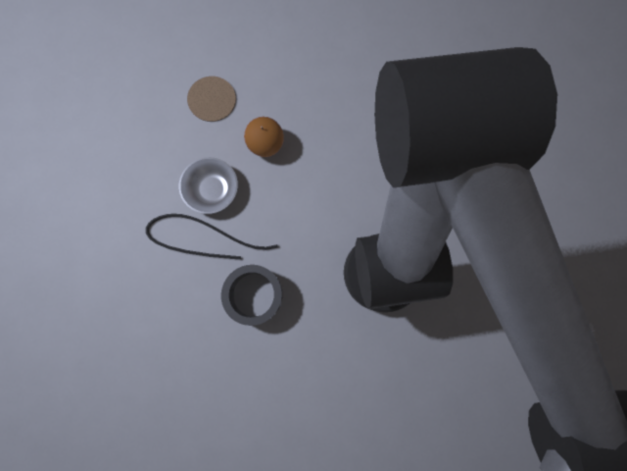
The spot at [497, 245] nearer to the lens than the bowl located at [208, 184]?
yes
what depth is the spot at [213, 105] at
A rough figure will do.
75cm
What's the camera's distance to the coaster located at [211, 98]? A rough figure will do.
76cm
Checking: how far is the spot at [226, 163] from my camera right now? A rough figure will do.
71cm
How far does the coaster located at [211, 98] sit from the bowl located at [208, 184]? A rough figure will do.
17cm
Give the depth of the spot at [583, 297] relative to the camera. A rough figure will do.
72cm
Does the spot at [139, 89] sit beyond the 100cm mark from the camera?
no
